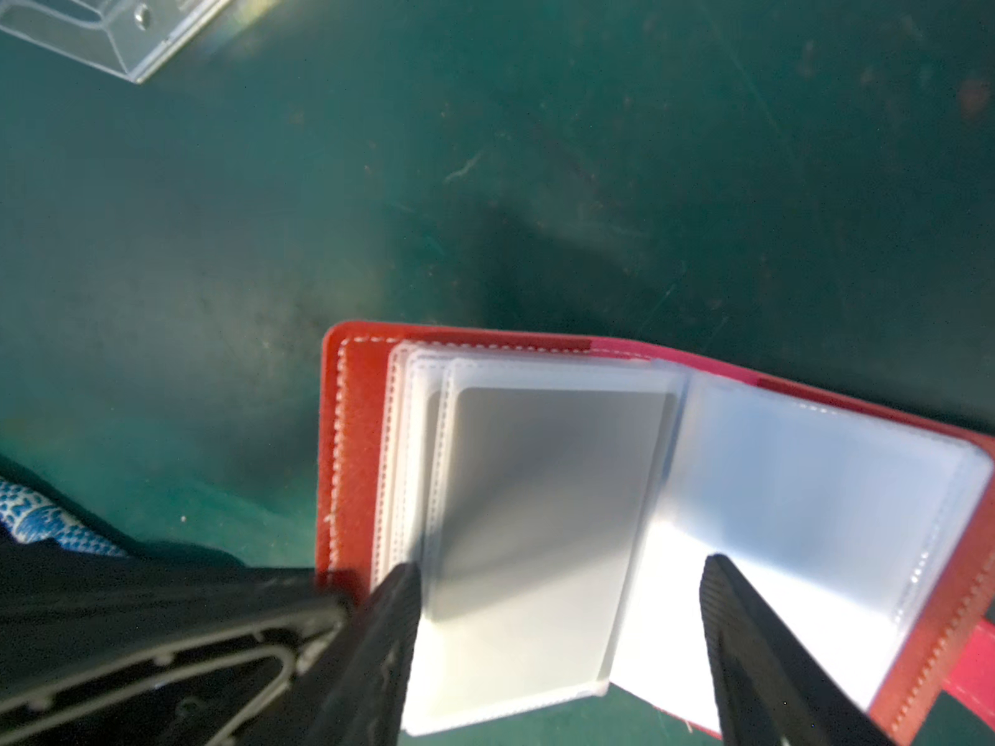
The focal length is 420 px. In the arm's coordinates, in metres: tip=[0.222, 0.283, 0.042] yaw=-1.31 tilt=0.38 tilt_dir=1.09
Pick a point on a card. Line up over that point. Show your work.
Card: at (553, 492)
Spot straight below the gripper: (569, 582)
Error right in the picture ≈ -0.004 m
Error up in the picture ≈ 0.022 m
Picture right, in the arm's axes = (cos(yaw), sin(yaw)) = (cos(-1.31), sin(-1.31)) = (0.258, -0.966)
Picture up, in the arm's axes = (-sin(yaw), cos(yaw)) = (0.966, 0.258)
Move = error right · picture right + error up · picture up = -0.004 · (0.258, -0.966) + 0.022 · (0.966, 0.258) = (0.020, 0.010) m
New position = tip + move = (0.222, 0.283) + (0.020, 0.010) = (0.242, 0.293) m
Length of the move = √(0.020² + 0.010²) = 0.022 m
Lined up to begin with (within 0.02 m)? 0.022 ≥ 0.02, so no
